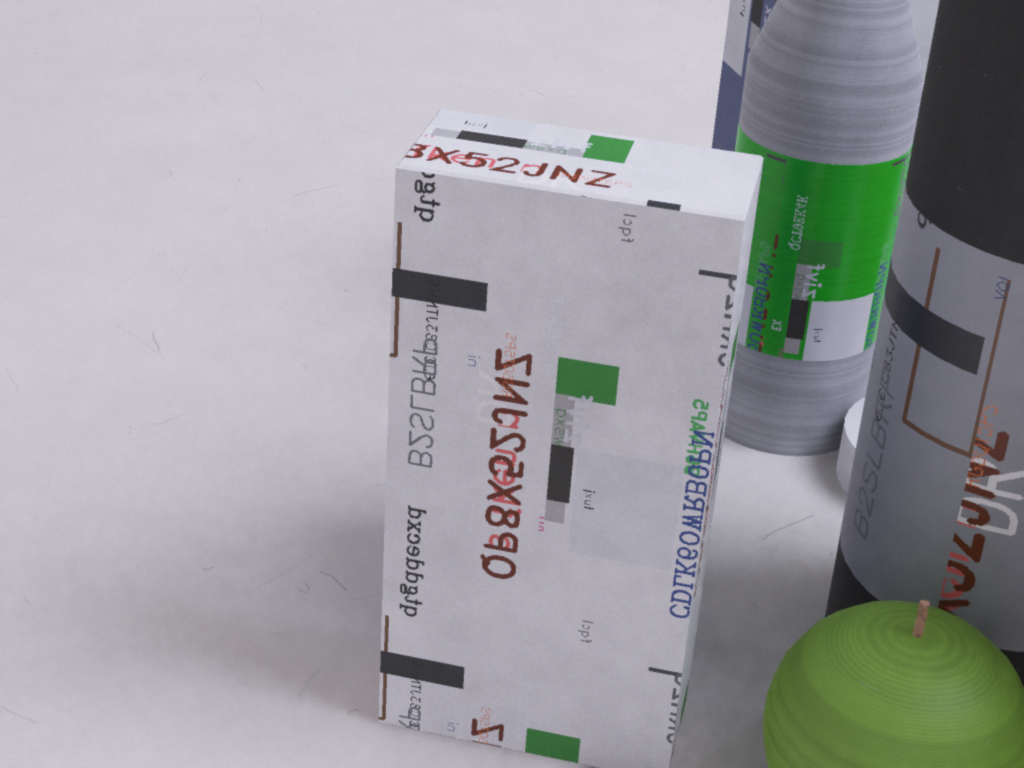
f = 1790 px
| lens-to-point at 285,667 distance | 53.2cm |
| the point at 201,113 depth | 90.1cm |
| the box at 556,431 depth from viewpoint | 45.2cm |
| more remote of the point at 412,191 and the point at 621,756 | the point at 621,756 |
| more distant: the point at 1021,28 or the point at 293,681 | the point at 293,681 |
| the point at 853,579 distance from lens | 52.3cm |
